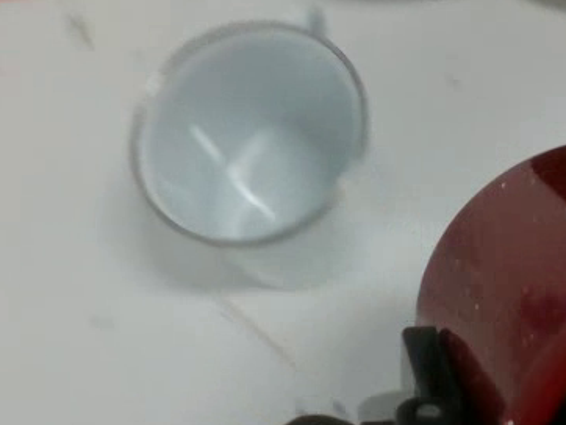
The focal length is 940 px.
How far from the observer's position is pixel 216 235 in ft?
1.321

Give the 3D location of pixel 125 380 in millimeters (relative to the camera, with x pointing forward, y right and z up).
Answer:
(414, -69, -74)

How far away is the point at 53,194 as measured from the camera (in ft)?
1.484

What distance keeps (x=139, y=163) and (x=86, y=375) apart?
122mm

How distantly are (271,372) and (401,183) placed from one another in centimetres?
10.0

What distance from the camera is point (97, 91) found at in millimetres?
465

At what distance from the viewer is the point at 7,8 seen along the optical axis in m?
0.493

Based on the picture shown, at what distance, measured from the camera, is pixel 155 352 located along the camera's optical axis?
41.5 centimetres

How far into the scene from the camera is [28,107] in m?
0.471

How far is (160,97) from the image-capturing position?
0.368m

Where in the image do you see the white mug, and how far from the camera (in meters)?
(249, 135), 0.424 meters

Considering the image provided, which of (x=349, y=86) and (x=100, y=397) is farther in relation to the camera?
(x=100, y=397)

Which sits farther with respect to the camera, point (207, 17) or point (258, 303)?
point (207, 17)

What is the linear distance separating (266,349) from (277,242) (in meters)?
0.082

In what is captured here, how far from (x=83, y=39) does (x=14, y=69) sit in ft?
0.124

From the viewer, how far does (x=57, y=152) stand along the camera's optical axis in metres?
0.459

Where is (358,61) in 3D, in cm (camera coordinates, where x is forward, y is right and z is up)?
(43.9, 3.5, 6.9)

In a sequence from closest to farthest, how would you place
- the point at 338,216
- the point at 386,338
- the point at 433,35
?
the point at 338,216, the point at 386,338, the point at 433,35
